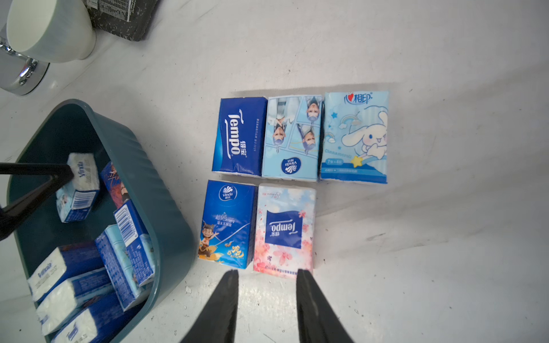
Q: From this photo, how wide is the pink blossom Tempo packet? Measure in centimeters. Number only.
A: 5.1
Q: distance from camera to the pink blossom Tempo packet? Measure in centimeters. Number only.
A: 17.0
